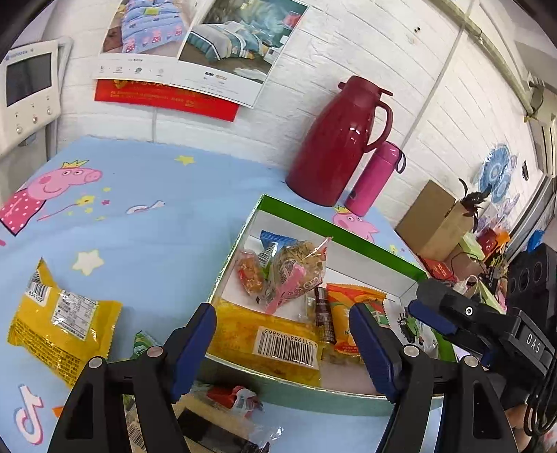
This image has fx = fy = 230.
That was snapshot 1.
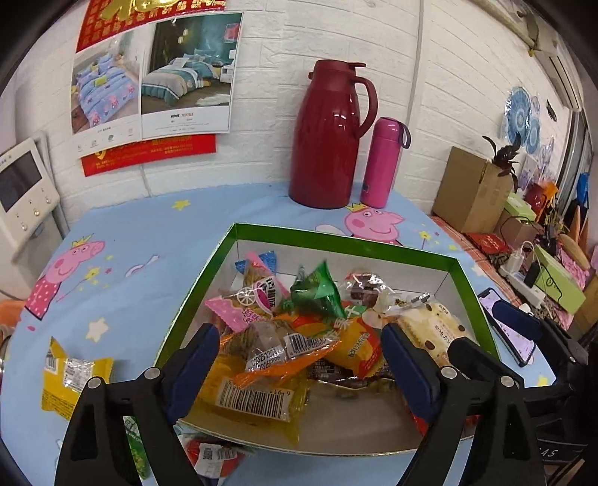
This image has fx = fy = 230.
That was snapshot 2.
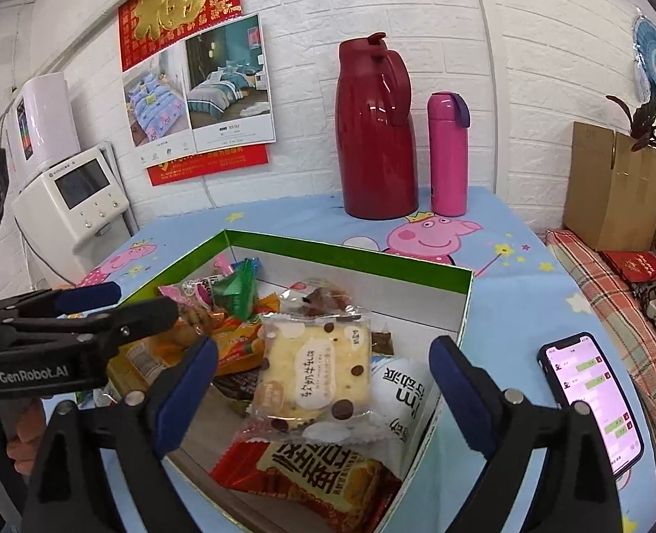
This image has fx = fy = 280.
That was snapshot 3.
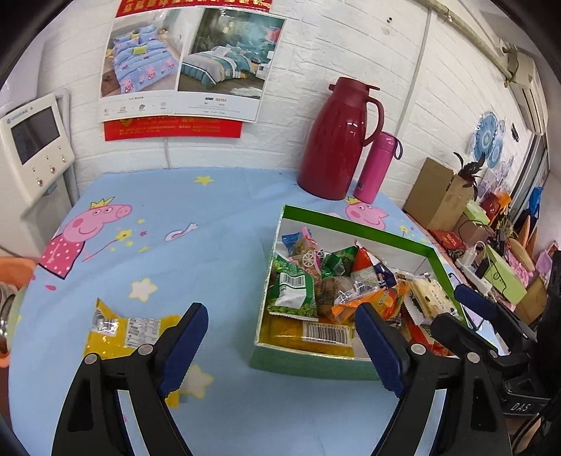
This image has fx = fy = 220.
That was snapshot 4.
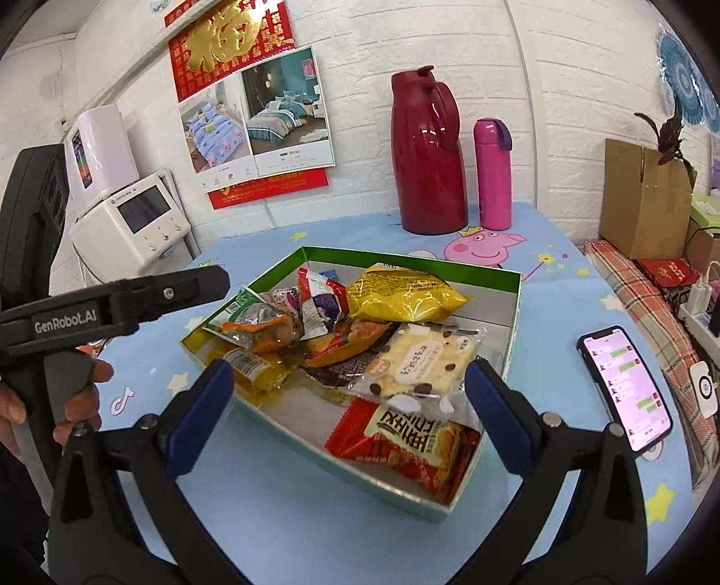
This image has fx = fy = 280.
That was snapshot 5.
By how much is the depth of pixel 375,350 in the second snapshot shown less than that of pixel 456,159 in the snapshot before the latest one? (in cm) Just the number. 51.9
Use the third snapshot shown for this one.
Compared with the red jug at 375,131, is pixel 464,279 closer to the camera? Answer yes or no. Yes
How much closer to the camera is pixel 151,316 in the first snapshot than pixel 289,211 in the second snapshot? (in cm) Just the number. 25.4
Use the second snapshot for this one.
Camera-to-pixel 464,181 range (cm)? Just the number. 53.7
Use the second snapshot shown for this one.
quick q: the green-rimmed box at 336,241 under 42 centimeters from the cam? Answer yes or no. Yes
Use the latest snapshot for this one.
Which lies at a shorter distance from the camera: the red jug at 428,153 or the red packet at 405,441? red packet
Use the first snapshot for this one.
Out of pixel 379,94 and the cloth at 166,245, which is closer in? cloth at 166,245
